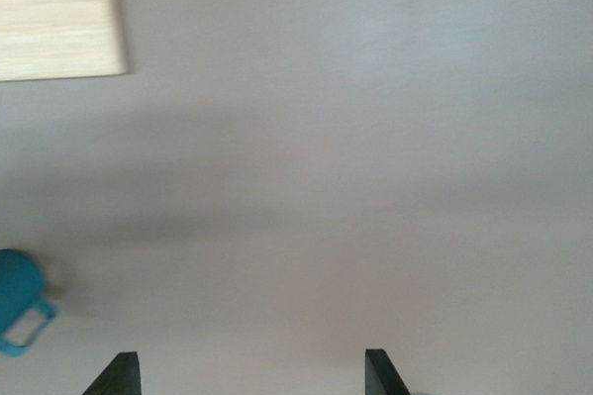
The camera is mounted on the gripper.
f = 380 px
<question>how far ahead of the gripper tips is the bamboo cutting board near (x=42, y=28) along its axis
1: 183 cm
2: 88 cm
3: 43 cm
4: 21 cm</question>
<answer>4</answer>
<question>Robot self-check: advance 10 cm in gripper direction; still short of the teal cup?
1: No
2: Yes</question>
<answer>2</answer>
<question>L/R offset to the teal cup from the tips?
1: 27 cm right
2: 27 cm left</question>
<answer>2</answer>
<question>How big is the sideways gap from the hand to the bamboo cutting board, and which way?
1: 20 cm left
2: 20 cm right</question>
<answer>1</answer>
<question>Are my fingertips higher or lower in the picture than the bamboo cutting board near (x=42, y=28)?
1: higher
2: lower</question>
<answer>2</answer>
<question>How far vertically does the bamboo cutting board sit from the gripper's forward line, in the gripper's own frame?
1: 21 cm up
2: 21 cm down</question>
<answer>1</answer>
